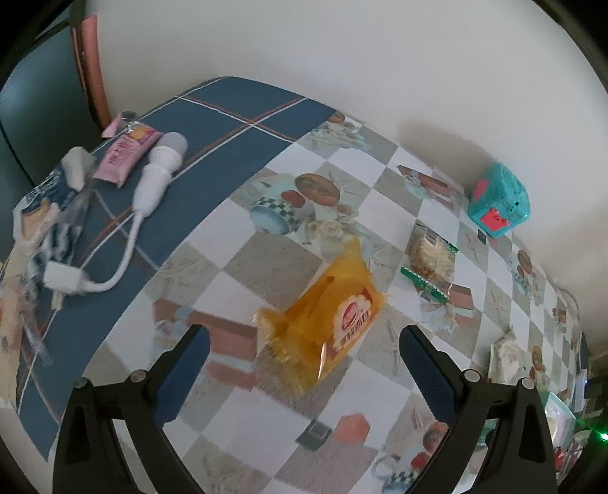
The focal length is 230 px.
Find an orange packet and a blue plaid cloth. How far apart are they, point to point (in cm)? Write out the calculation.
Orange packet: at (327, 315), depth ≈ 13.9 cm
Blue plaid cloth: at (236, 114), depth ≈ 29.5 cm
Difference across the image ≈ 28.3 cm
Depth difference = 29.5 − 13.9 = 15.6 cm
Distance = √(difference across the image² + depth difference²) = √(28.3² + 15.6²) = 32.3 cm
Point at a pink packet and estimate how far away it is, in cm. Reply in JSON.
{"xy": [124, 152], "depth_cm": 19.5}
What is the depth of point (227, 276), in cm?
18.8
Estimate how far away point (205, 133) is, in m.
0.27
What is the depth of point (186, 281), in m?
0.18
